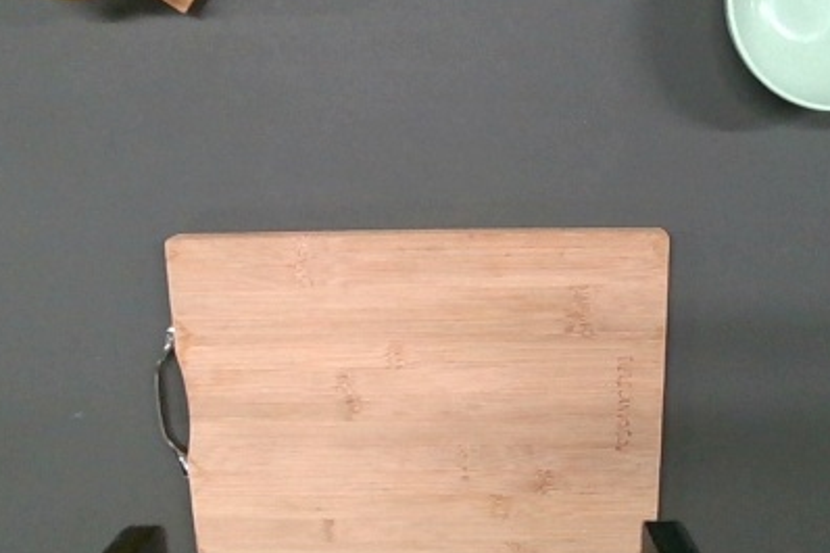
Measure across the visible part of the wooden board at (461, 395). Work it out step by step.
True span ≈ 32.6 cm
Endpoints: (188, 395), (662, 395)
Span in the image = 662 - 188 = 474 px
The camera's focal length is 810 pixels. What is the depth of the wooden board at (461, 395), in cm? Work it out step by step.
Depth = focal length · true span / span in the image = 810 · 32.6 / 474 = 55.7 cm
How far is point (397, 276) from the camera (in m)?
0.537
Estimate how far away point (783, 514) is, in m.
0.580
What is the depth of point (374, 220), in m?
0.541
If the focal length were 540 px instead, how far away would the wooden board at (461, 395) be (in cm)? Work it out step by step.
Depth = focal length · true span / span in the image = 540 · 32.6 / 474 = 37.1 cm
